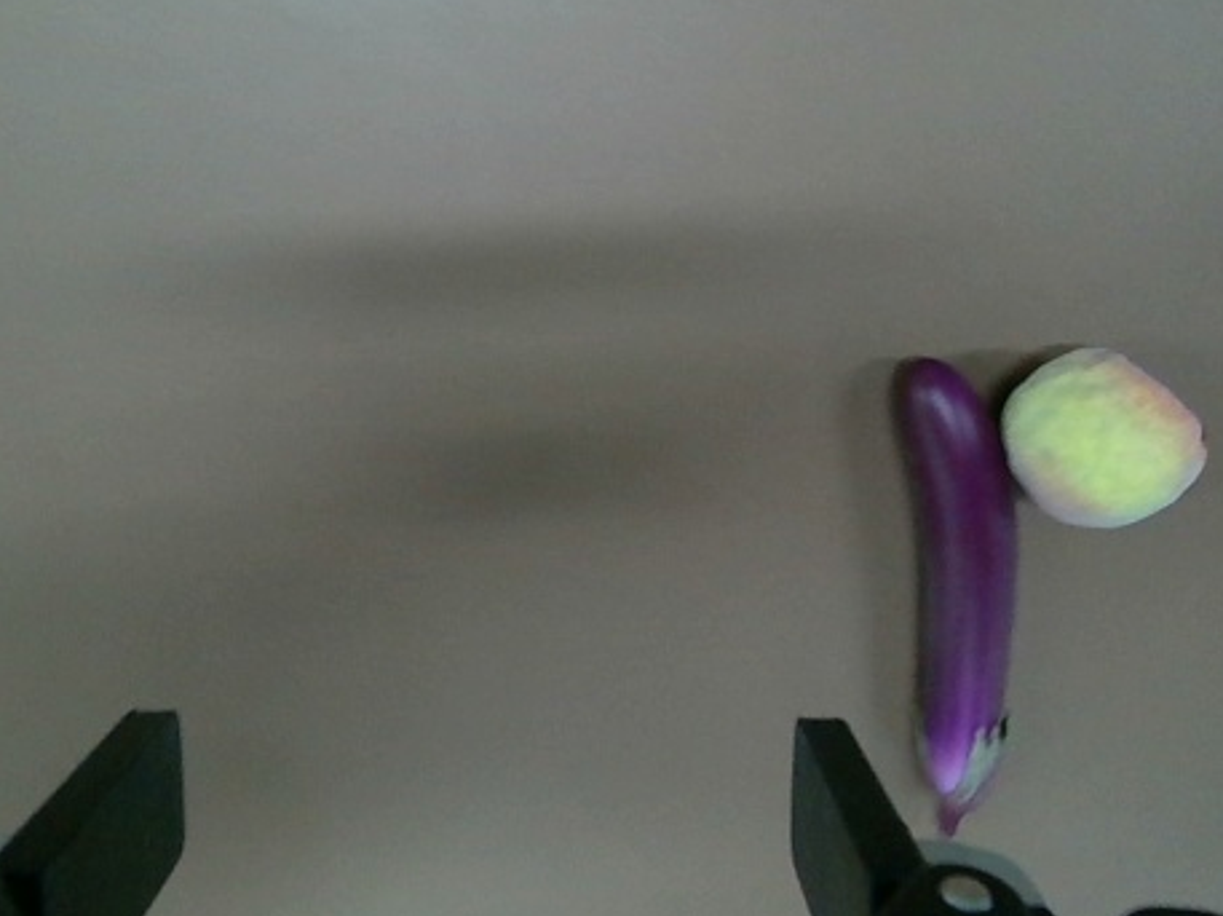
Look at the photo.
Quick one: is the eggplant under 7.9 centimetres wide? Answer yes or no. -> yes
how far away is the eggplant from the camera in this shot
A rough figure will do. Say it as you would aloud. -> forty-four centimetres
